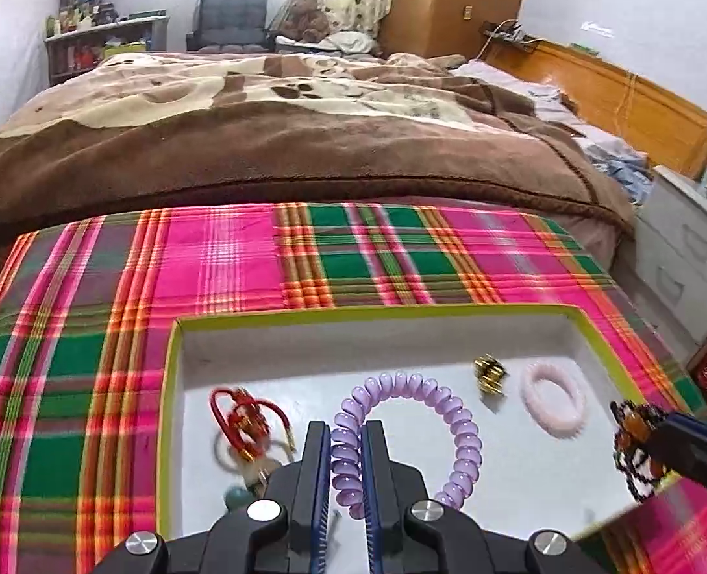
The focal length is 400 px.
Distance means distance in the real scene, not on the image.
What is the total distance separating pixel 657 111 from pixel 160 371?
1.697 meters

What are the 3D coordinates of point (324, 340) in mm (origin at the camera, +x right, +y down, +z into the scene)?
(-16, 31, 229)

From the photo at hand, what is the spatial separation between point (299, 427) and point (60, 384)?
0.148 meters

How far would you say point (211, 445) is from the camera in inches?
7.05

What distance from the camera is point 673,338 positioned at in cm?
82.1

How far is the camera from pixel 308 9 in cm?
214.3

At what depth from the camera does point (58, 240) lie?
281 millimetres

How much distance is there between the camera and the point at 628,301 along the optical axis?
1.169 feet

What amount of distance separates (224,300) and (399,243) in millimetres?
162

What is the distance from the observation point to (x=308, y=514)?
2.91 inches

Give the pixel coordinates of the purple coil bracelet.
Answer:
(418,434)

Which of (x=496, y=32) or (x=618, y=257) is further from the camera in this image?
(x=496, y=32)

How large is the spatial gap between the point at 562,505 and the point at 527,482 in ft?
0.087

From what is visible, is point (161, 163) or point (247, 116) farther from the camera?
point (247, 116)

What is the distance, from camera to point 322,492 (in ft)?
0.272

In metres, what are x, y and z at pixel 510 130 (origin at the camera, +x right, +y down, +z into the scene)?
(0.486, -0.500, 1.112)

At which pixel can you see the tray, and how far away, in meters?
[168, 415], 0.161 meters

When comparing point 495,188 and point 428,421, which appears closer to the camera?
point 428,421

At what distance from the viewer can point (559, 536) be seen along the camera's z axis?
60 mm
